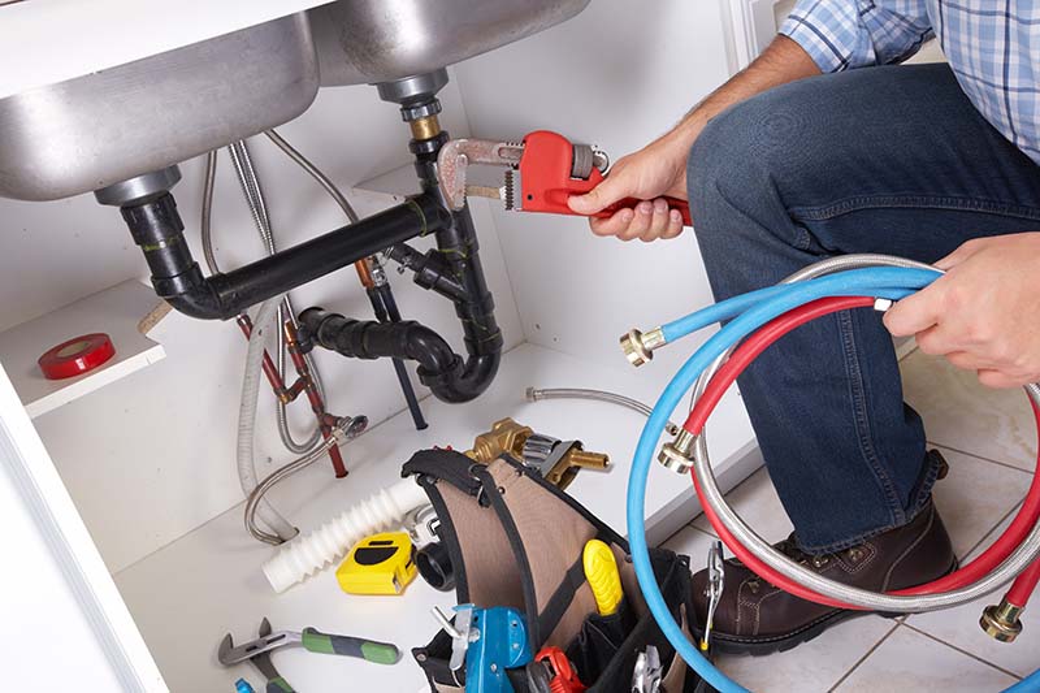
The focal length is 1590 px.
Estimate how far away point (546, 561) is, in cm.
153.4
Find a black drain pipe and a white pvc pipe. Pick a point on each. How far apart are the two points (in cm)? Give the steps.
Black drain pipe: pixel (268, 269), depth ≈ 177.6 cm
White pvc pipe: pixel (342, 533), depth ≈ 190.8 cm
Offset in the image plane ≈ 31.7 cm
Depth offset = 190.8 − 177.6 = 13.2 cm
Total distance = √(offset in the image plane² + depth offset²) = √(31.7² + 13.2²) = 34.3 cm
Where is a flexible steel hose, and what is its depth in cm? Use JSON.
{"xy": [285, 308], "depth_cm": 204.8}
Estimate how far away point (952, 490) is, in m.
1.84
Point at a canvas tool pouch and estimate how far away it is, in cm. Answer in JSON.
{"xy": [544, 572], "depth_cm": 152.7}
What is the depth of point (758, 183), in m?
1.55
